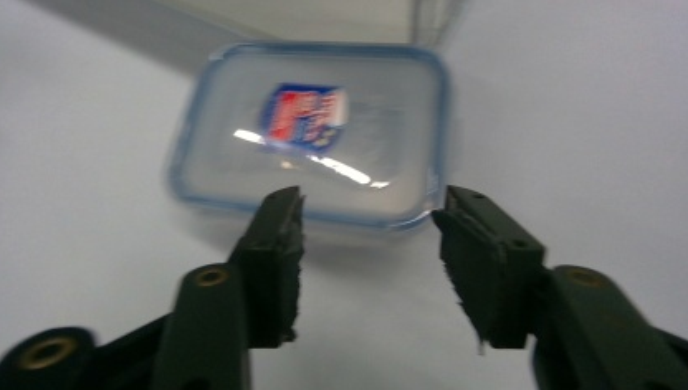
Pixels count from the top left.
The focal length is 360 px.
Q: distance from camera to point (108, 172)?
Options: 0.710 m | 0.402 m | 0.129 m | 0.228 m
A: 0.228 m
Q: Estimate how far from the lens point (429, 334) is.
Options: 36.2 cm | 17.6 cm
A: 17.6 cm
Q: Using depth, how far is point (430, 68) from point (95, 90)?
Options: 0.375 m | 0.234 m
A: 0.234 m
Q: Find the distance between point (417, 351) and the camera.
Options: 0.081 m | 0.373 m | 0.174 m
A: 0.174 m
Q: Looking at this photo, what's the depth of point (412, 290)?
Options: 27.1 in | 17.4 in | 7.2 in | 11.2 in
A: 7.2 in
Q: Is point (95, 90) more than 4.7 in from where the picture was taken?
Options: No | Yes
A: Yes
